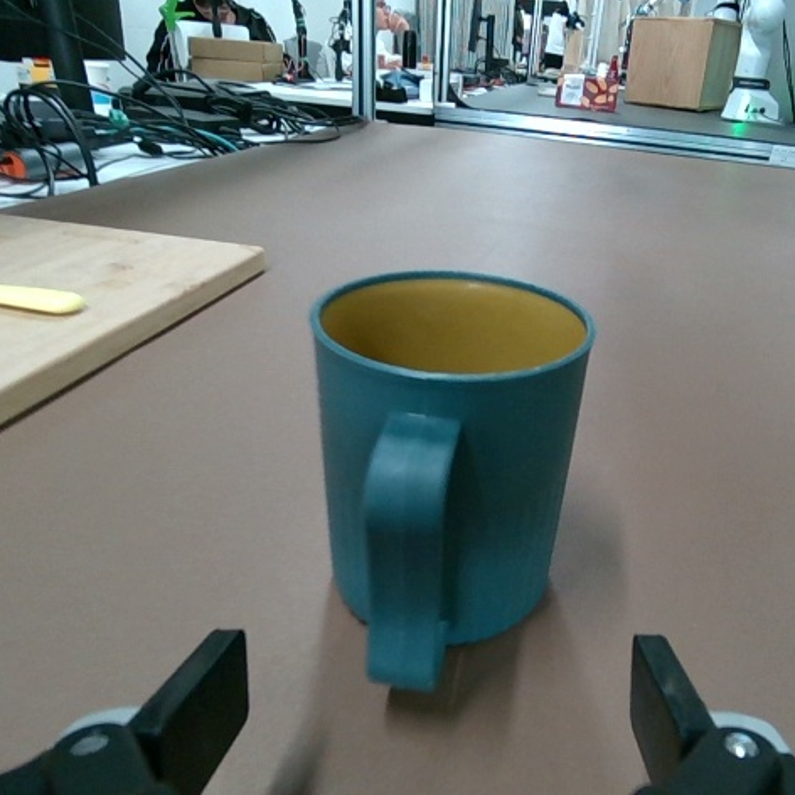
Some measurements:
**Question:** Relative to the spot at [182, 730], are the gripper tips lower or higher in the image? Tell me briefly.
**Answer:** The gripper tips are higher in the image.

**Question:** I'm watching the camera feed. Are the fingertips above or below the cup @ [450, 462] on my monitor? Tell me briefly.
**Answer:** In the photo, the fingertips are below the cup @ [450, 462].

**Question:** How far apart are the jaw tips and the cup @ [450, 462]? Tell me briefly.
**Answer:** The Euclidean distance from the gripper fingertips to the cup @ [450, 462] is 2.0 inches.

